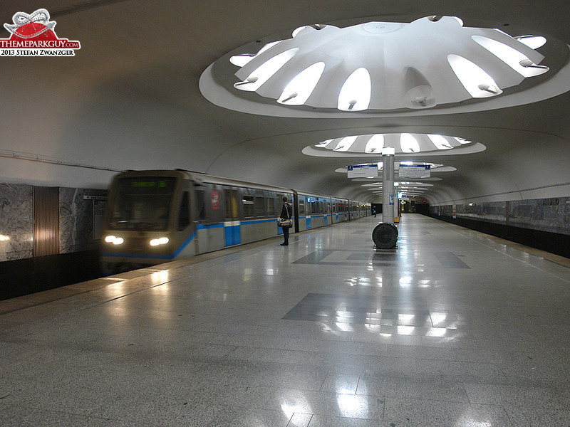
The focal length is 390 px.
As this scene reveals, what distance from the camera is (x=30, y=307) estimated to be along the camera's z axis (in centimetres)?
609

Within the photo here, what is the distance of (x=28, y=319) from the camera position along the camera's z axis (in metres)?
5.40

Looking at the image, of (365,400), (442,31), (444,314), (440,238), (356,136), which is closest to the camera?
(365,400)

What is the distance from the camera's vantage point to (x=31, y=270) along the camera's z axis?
9612 millimetres

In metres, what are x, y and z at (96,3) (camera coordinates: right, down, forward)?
(-2.76, -3.09, 5.87)

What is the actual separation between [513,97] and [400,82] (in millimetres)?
3158

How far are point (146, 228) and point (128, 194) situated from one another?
3.71 feet

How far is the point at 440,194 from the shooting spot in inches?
2066

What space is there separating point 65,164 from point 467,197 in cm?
3419

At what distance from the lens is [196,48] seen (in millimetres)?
7753

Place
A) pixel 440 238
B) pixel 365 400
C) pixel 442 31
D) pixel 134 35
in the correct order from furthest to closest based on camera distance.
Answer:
pixel 440 238, pixel 442 31, pixel 134 35, pixel 365 400

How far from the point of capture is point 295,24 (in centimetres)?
680

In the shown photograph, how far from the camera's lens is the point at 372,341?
439 centimetres

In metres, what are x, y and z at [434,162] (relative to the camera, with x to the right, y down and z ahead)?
(9.45, -3.22, 24.58)

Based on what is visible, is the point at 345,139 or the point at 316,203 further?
the point at 316,203

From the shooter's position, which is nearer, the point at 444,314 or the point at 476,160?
the point at 444,314

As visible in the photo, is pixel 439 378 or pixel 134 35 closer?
pixel 439 378

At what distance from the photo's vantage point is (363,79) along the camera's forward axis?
41.7ft

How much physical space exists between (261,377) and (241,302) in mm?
2762

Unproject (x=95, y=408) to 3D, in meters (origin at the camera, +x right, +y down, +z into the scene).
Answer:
(-1.46, 1.51, 3.09)

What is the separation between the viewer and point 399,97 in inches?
475

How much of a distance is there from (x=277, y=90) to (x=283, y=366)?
31.6ft

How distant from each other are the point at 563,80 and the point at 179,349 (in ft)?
34.0
